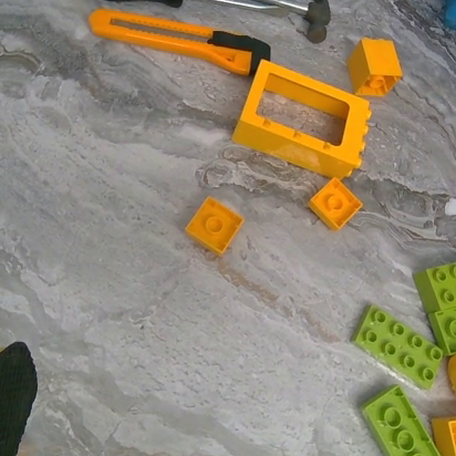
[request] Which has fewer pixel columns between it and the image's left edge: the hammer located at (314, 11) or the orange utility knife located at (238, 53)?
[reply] the orange utility knife
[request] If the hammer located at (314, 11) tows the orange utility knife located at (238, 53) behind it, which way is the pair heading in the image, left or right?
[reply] right
